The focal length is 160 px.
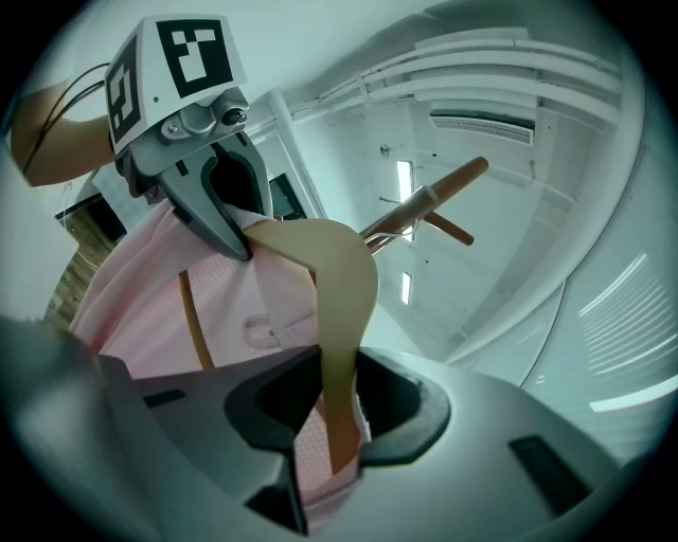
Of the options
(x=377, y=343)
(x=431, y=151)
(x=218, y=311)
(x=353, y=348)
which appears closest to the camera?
(x=353, y=348)

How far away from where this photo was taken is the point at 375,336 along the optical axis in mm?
3062

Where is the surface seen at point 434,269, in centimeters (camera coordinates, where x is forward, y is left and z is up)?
(224.9, -145.9, 1.4)

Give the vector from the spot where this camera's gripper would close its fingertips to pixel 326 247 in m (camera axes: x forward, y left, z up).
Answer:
(0.008, 0.002, 0.070)

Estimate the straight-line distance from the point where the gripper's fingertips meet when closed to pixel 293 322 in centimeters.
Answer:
3.2

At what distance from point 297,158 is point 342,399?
85.18 inches

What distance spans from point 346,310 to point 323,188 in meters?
2.21

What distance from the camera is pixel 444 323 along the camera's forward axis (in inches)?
101.81

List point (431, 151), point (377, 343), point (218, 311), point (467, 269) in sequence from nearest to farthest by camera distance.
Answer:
point (218, 311) < point (431, 151) < point (467, 269) < point (377, 343)

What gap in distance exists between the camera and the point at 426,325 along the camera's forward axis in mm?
2971

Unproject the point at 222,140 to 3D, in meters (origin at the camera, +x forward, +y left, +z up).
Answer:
(0.094, 0.098, 0.109)

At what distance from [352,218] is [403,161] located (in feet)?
4.38

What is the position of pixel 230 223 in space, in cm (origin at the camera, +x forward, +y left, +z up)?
(10.8, 8.5, 3.6)

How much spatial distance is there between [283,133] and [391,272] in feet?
9.78

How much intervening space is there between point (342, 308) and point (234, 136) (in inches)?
6.89

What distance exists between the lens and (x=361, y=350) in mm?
89

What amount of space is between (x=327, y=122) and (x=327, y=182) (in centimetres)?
76.4

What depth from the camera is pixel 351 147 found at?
1.82 metres

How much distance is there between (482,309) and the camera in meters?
1.73

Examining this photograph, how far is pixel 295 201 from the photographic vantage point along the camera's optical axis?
2235 mm

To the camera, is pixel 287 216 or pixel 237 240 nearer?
pixel 237 240

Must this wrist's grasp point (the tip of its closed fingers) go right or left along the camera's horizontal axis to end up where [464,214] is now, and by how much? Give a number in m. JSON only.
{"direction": "right", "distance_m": 1.295}

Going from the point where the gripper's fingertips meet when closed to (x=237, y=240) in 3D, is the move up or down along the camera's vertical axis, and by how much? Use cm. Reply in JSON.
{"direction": "up", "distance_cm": 7.7}

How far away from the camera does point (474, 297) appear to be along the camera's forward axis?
70.88 inches

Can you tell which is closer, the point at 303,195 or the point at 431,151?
the point at 431,151

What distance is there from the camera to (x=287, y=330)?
0.371 feet

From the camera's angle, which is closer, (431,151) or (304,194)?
(431,151)
